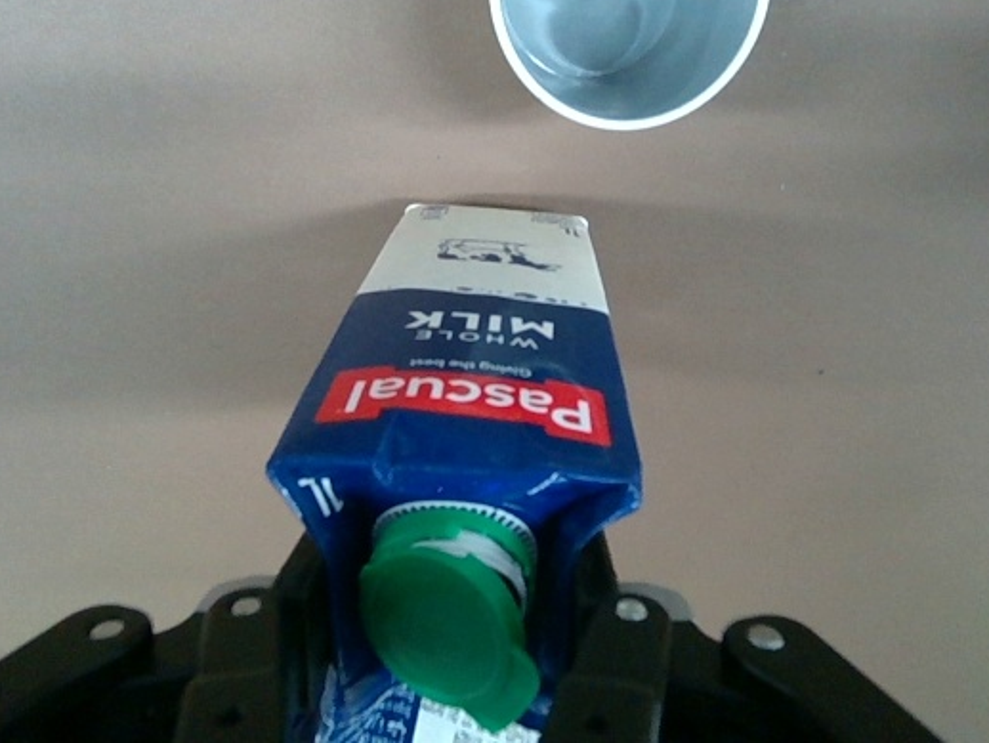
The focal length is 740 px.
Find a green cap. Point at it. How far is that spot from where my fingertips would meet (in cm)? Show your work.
Where the fingertips would meet: pixel (457, 572), depth ≈ 16.4 cm
Green cap: pixel (445, 579), depth ≈ 11.5 cm
Ahead = object depth - fingertip depth = 11.5 - 16.4 = -4.9 cm
Right of the fingertips ≈ 0.1 cm
Down from the fingertips ≈ -1.8 cm
Total distance = √(ahead² + right² + down²) = √((-4.9)² + 0.1² + (-1.8)²) = 5.2 cm
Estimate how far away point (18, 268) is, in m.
0.34
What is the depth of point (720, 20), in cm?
24.4
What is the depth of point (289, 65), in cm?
30.9
